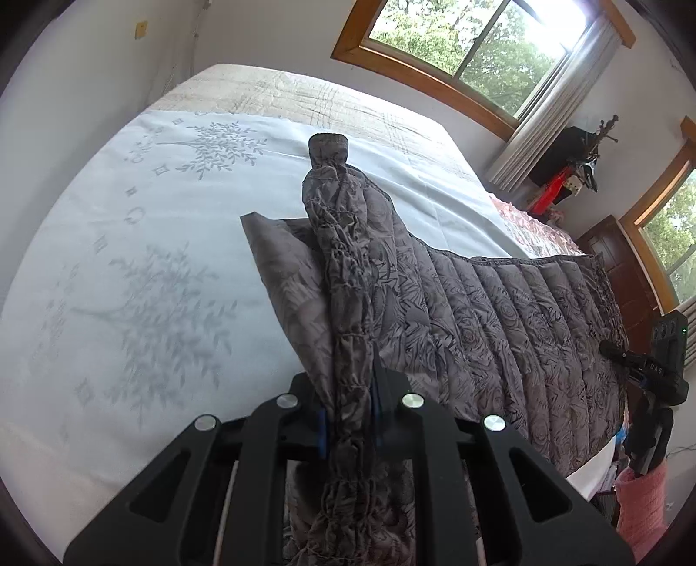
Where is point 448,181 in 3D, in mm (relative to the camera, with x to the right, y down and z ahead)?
(239, -254, 588)

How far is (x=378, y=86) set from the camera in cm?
123.6

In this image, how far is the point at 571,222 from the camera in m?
1.828

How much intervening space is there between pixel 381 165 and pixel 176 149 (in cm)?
38.2

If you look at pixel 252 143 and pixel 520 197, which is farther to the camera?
pixel 520 197

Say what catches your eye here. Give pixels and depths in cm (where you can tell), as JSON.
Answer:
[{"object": "dark wooden cabinet", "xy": [617, 261]}, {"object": "grey quilted jacket", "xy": [500, 314]}, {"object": "beige quilt", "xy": [283, 96], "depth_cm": 56.0}, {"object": "pale blue sheet", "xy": [130, 261], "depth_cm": 22.0}, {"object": "knit cuff", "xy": [329, 147], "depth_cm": 17.0}]

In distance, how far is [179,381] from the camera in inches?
7.38

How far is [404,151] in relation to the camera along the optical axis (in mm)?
588

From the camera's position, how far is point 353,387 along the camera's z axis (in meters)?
0.088

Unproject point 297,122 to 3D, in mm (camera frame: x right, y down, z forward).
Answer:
(-111, -348, 488)

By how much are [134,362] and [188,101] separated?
1.895 ft

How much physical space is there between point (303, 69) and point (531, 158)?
1.644 m

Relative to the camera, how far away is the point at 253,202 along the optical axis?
0.323 meters

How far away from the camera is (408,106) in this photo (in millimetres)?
1340

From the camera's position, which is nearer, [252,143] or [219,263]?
[219,263]

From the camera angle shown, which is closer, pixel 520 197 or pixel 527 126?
pixel 527 126

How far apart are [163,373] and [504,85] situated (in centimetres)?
229.6

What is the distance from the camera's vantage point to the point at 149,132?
0.329 m
